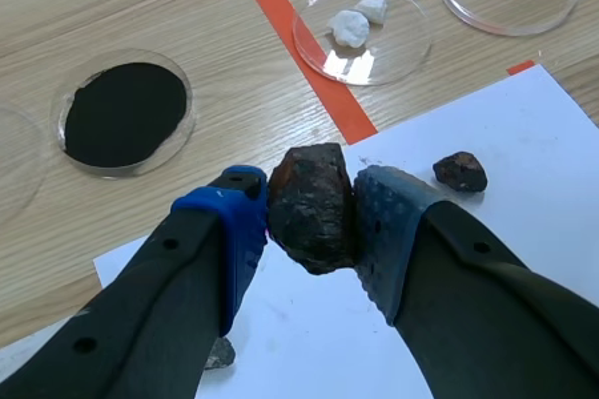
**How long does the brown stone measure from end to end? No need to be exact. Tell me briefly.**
3cm.

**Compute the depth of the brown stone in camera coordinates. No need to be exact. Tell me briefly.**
13cm or so.

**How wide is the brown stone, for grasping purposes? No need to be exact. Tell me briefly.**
2cm

